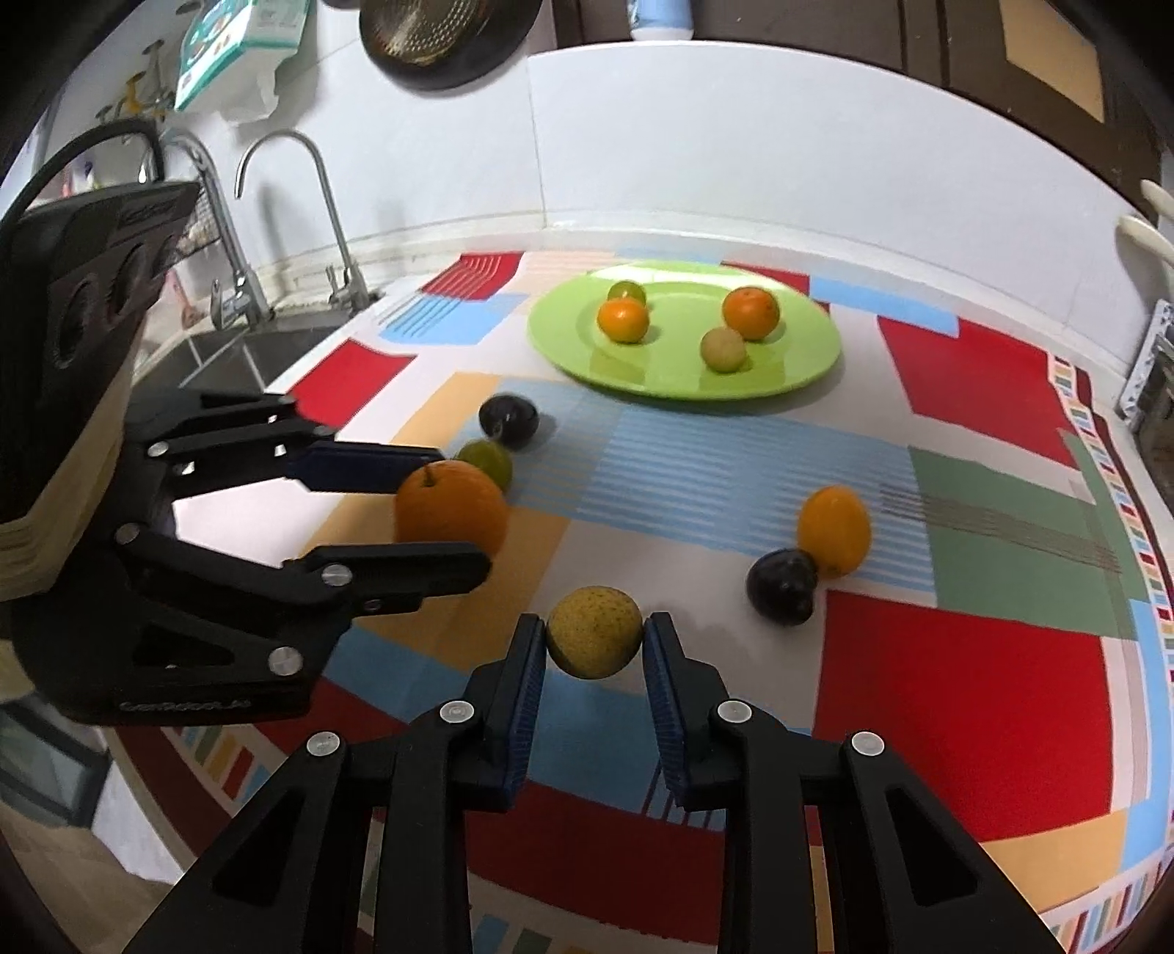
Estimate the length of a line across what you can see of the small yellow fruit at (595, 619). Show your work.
True span: about 2.5 cm
Opposite edges: (595, 585), (595, 680)
Apparent span = 680 - 585 = 95 px
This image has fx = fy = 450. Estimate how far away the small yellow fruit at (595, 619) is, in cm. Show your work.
Depth = focal length * true span / apparent span = 450 * 2.5 / 95 = 11.8 cm
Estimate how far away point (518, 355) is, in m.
0.30
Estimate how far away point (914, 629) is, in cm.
14.3
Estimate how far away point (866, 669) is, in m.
0.14
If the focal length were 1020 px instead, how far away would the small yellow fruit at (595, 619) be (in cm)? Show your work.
Depth = focal length * true span / apparent span = 1020 * 2.5 / 95 = 26.8 cm
